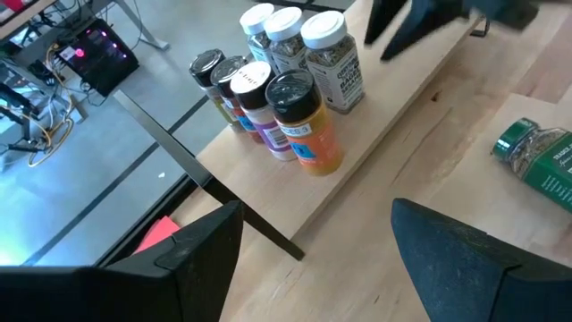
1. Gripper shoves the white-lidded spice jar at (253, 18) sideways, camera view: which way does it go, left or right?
left
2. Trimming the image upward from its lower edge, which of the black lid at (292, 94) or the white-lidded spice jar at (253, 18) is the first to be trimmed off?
the black lid
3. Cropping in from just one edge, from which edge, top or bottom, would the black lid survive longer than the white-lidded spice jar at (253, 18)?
top
